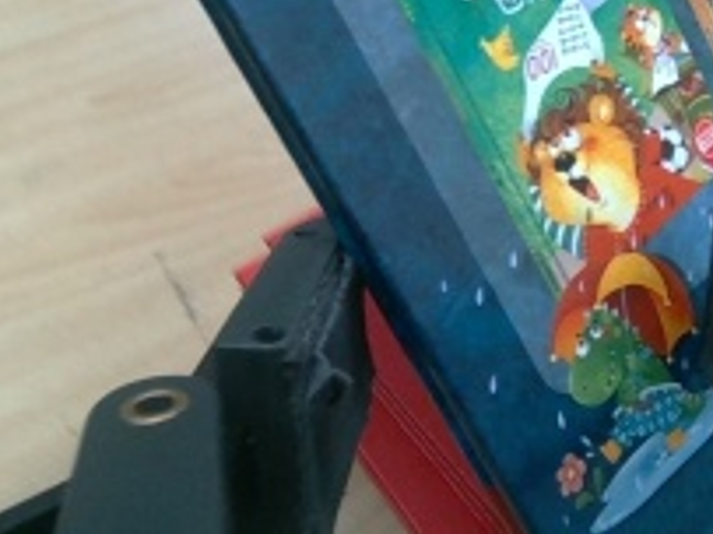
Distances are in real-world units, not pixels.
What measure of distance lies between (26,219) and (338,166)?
215 mm

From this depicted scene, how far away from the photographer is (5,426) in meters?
0.224

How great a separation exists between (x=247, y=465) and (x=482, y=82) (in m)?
0.049

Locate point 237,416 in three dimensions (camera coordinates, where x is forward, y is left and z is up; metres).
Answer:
(0.074, 0.011, -0.014)

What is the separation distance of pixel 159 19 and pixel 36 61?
0.170ft

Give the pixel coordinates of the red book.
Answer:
(447, 507)

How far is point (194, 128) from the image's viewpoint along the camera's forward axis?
294 mm

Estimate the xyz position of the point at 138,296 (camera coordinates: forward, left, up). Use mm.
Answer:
(249, 67, -9)

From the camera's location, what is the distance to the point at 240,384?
73mm

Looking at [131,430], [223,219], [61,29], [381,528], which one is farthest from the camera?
[61,29]

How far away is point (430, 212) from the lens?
0.084m

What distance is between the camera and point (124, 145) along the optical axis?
288 mm

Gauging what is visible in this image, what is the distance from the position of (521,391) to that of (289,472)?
28 mm

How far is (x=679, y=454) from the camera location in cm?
9.4

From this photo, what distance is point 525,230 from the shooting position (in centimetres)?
8.8

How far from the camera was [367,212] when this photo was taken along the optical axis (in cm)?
8.2

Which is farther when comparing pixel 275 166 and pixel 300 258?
pixel 275 166

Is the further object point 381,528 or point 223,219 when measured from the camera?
point 223,219
